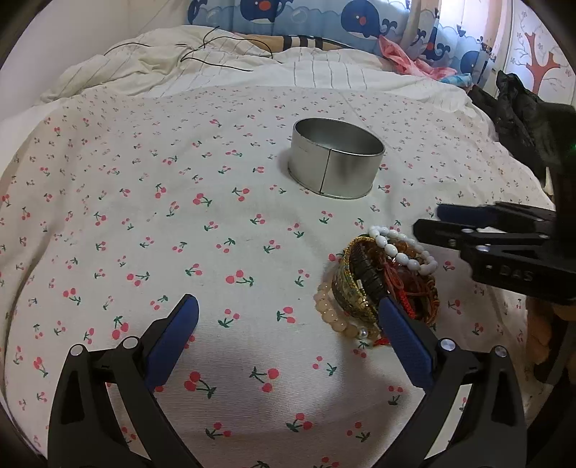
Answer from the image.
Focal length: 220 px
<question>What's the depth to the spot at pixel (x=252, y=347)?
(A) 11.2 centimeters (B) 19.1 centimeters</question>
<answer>A</answer>
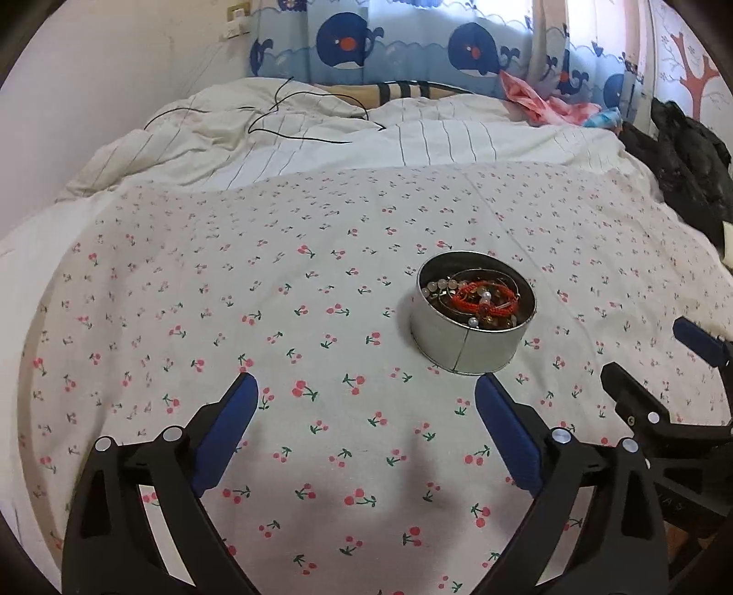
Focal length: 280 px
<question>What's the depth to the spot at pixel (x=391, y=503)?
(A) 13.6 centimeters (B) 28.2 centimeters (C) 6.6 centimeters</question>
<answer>A</answer>
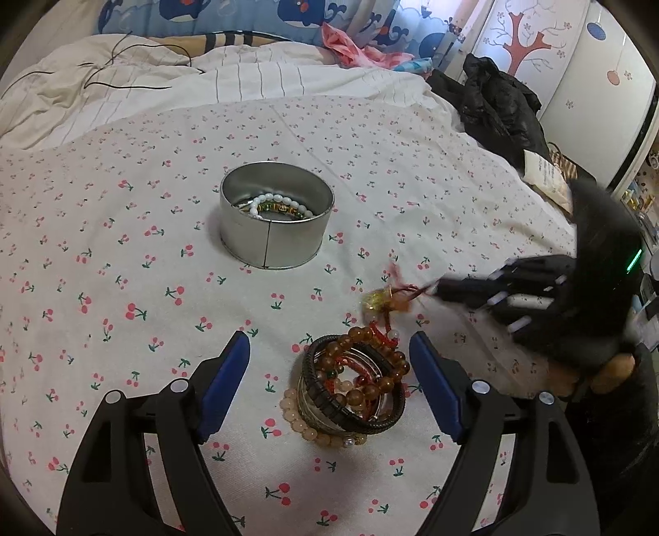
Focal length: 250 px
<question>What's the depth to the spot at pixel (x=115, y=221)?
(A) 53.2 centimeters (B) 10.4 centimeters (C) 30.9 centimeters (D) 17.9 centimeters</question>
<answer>D</answer>
